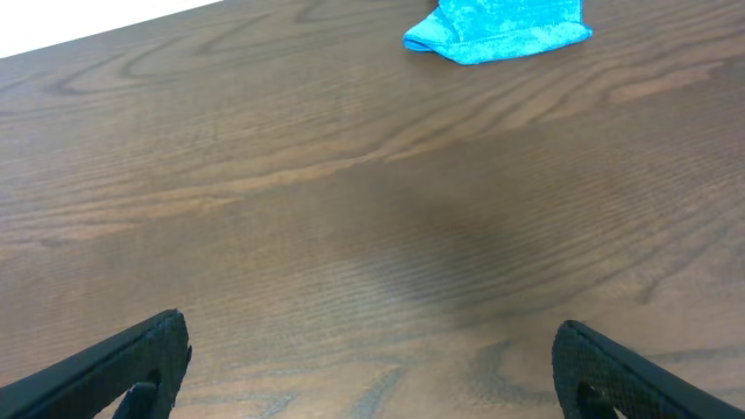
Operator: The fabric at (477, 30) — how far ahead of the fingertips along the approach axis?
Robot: The fabric at (477, 30) is 37.9 centimeters ahead.
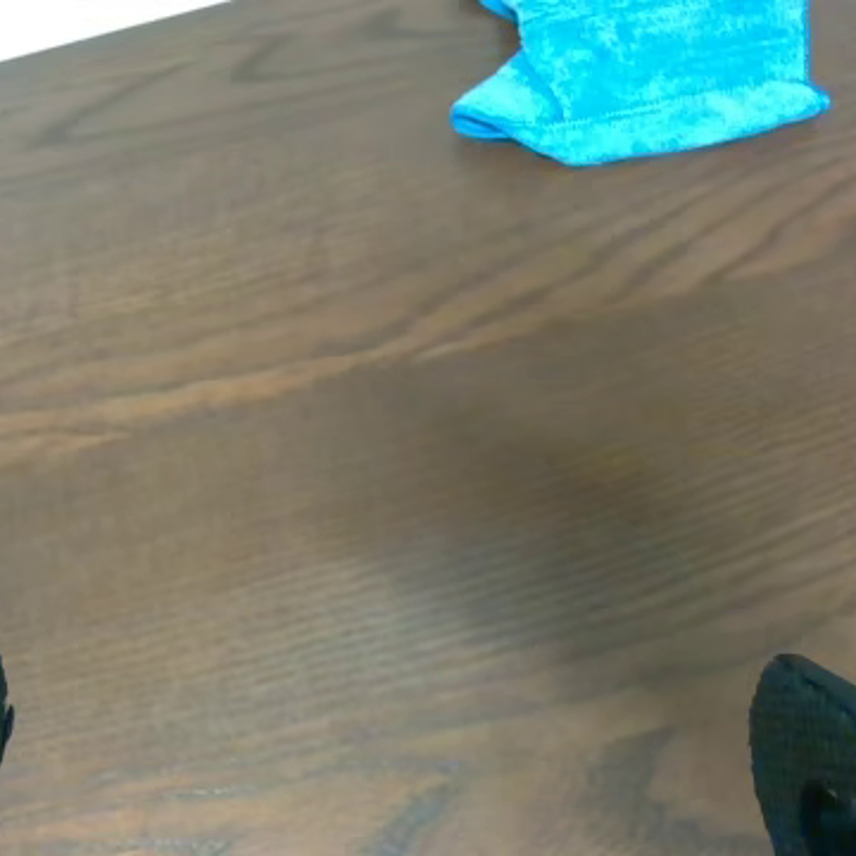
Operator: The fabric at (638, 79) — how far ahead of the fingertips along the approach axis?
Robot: The fabric at (638, 79) is 38.6 centimeters ahead.
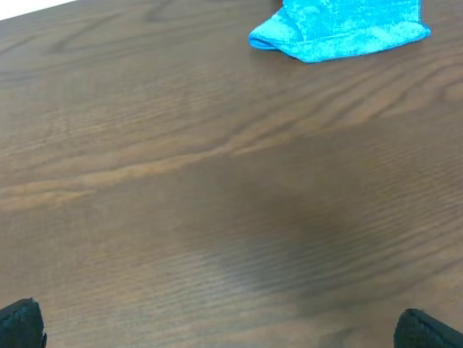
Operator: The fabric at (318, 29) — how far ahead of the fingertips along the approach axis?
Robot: The fabric at (318, 29) is 37.9 centimeters ahead.
